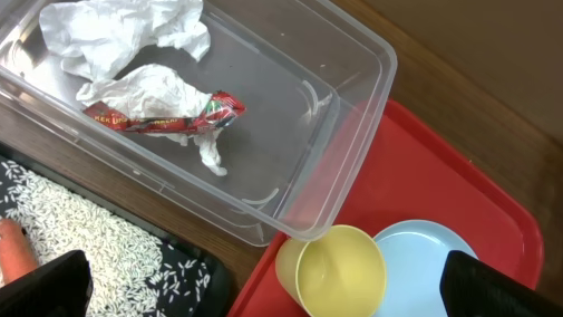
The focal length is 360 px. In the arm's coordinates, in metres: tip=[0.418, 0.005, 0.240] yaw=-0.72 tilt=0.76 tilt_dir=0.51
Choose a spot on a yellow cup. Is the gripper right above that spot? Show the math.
Yellow cup: at (331, 270)
Going straight down, the gripper lands at: (183, 245)
Offset right in the picture ≈ 0.129 m
Offset up in the picture ≈ -0.021 m
Picture right, in the arm's axes = (cos(yaw), sin(yaw)) = (cos(-0.72), sin(-0.72)) = (0.752, -0.659)
Picture up, in the arm's axes = (-sin(yaw), cos(yaw)) = (0.659, 0.752)
Move = offset right × picture right + offset up × picture up = 0.129 × (0.752, -0.659) + (-0.021) × (0.659, 0.752) = (0.083, -0.101) m
Target = tip + move = (0.418, 0.005) + (0.083, -0.101) = (0.501, -0.096) m
Length of the move = √(0.083² + (-0.101)²) = 0.131 m
Lined up (within 0.02 m)? 0.131 ≥ 0.02, so no
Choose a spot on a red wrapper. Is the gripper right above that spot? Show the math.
Red wrapper: at (225, 107)
Going straight down, the gripper lands at: (183, 245)
Offset right in the picture ≈ 0.022 m
Offset up in the picture ≈ 0.113 m
Picture right, in the arm's axes = (cos(yaw), sin(yaw)) = (cos(-0.72), sin(-0.72)) = (0.752, -0.659)
Picture up, in the arm's axes = (-sin(yaw), cos(yaw)) = (0.659, 0.752)
Move = offset right × picture right + offset up × picture up = 0.022 × (0.752, -0.659) + 0.113 × (0.659, 0.752) = (0.091, 0.070) m
Target = tip + move = (0.418, 0.005) + (0.091, 0.070) = (0.509, 0.075) m
Length of the move = √(0.091² + 0.070²) = 0.115 m
Lined up (within 0.02 m)? 0.115 ≥ 0.02, so no
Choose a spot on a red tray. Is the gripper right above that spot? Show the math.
Red tray: at (418, 181)
Going straight down, the gripper lands at: (183, 245)
Offset right in the picture ≈ 0.261 m
Offset up in the picture ≈ 0.071 m
Picture right, in the arm's axes = (cos(yaw), sin(yaw)) = (cos(-0.72), sin(-0.72)) = (0.752, -0.659)
Picture up, in the arm's axes = (-sin(yaw), cos(yaw)) = (0.659, 0.752)
Move = offset right × picture right + offset up × picture up = 0.261 × (0.752, -0.659) + 0.071 × (0.659, 0.752) = (0.243, -0.119) m
Target = tip + move = (0.418, 0.005) + (0.243, -0.119) = (0.661, -0.114) m
Length of the move = √(0.243² + (-0.119)²) = 0.271 m
Lined up (within 0.02 m)? 0.271 ≥ 0.02, so no
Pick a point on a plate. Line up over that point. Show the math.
Plate: at (416, 242)
Going straight down, the gripper lands at: (183, 245)
Offset right in the picture ≈ 0.250 m
Offset up in the picture ≈ 0.002 m
Picture right, in the arm's axes = (cos(yaw), sin(yaw)) = (cos(-0.72), sin(-0.72)) = (0.752, -0.659)
Picture up, in the arm's axes = (-sin(yaw), cos(yaw)) = (0.659, 0.752)
Move = offset right × picture right + offset up × picture up = 0.250 × (0.752, -0.659) + 0.002 × (0.659, 0.752) = (0.189, -0.163) m
Target = tip + move = (0.418, 0.005) + (0.189, -0.163) = (0.607, -0.158) m
Length of the move = √(0.189² + (-0.163)²) = 0.250 m
Lined up before the move (within 0.02 m)? 0.250 ≥ 0.02, so no
